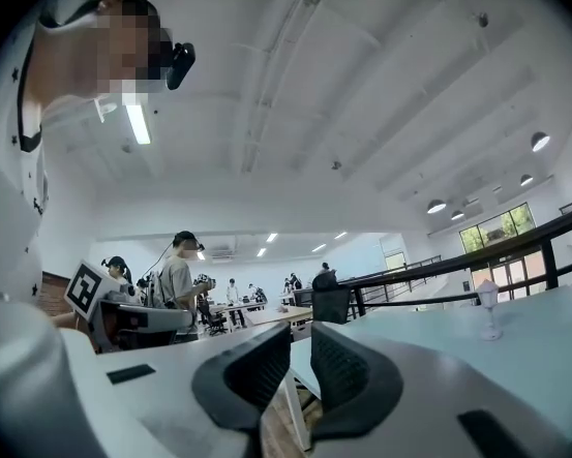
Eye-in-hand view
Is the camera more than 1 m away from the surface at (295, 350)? no
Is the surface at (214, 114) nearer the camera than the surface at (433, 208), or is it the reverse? surface at (214, 114)
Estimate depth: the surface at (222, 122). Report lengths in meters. 2.06
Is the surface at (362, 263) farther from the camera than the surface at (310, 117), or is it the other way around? surface at (362, 263)
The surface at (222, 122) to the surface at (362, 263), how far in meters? 5.42
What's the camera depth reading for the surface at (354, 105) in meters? 2.14
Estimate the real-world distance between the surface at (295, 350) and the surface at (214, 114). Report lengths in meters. 2.79
